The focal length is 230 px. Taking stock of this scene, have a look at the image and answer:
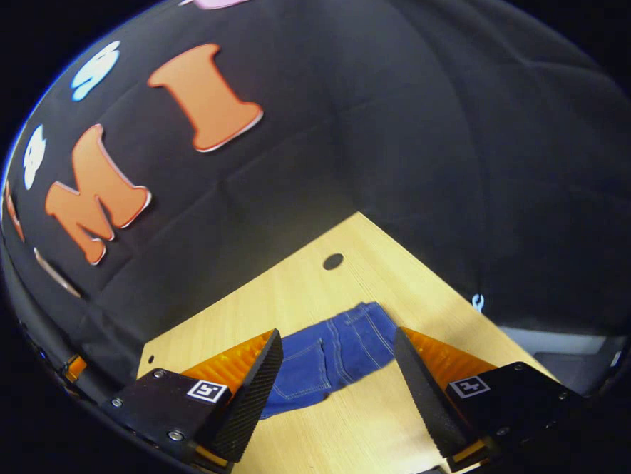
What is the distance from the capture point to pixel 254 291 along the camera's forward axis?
0.58 metres

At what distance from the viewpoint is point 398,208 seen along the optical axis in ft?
2.01

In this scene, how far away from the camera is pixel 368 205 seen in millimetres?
673

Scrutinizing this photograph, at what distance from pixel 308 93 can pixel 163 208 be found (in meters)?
0.44

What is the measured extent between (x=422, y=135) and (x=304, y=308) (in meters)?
0.48

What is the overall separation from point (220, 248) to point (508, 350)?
629 millimetres

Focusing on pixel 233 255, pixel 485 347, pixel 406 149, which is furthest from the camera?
pixel 233 255

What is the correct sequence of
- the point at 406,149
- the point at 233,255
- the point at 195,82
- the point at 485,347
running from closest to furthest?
1. the point at 485,347
2. the point at 195,82
3. the point at 406,149
4. the point at 233,255

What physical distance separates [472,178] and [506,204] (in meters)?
0.11

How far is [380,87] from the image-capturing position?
0.36 m

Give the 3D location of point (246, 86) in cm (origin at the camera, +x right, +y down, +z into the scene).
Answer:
(-14.7, -34.3, 35.5)

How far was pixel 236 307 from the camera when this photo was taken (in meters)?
0.56

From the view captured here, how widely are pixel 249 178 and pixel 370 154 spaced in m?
0.30

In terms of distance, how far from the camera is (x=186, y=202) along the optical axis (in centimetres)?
46.3

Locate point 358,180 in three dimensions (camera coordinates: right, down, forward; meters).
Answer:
(0.119, -0.179, 0.619)

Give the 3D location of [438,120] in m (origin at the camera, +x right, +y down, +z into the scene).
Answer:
(0.241, -0.265, 0.356)

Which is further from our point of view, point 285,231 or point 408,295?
point 285,231

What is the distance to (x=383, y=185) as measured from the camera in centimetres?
58.3

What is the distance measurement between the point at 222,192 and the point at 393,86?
0.45 m

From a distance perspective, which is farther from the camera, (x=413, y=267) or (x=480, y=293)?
(x=480, y=293)

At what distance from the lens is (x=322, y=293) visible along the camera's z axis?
45.6 centimetres

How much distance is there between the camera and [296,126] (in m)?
0.45

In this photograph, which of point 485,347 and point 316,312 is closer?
point 485,347
